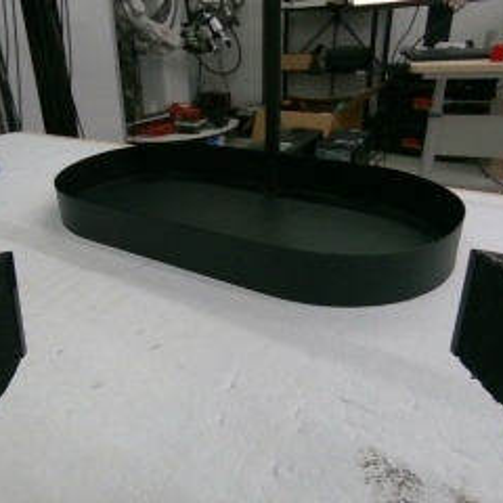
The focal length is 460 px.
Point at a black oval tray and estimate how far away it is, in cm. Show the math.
Position in the image: (338, 235)
Opposite edges: (57, 194), (456, 251)
Apparent size = √((456 − 57)² + (251 − 194)²) = 403 px
Actual size ≈ 24.6 cm
Distance from the camera = focal length × actual size / apparent size = 460 × 24.6 / 403 = 28.1 cm
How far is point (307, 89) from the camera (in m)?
2.909
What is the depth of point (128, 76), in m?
3.054
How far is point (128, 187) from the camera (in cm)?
40.8
